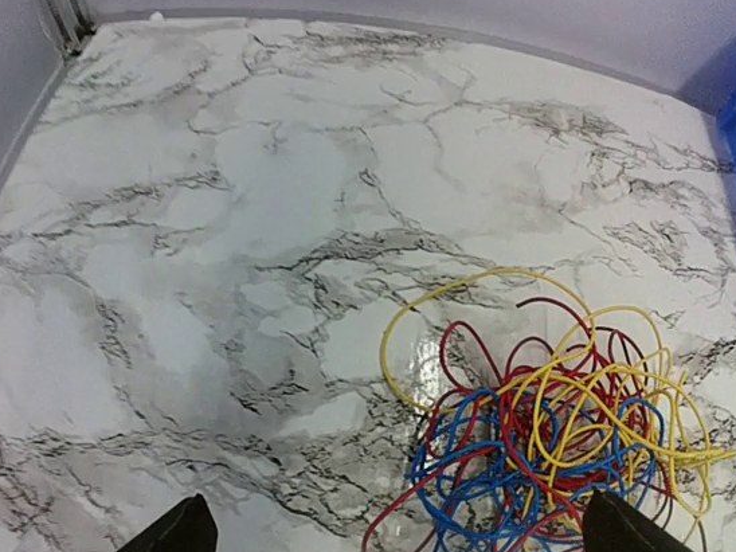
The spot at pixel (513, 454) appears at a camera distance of 17 centimeters.
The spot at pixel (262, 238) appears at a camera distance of 23 centimeters.
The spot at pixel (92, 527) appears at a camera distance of 17 centimeters.
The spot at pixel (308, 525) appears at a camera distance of 18 centimeters.
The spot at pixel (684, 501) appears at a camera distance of 19 centimeters.
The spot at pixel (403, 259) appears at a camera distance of 23 centimeters.
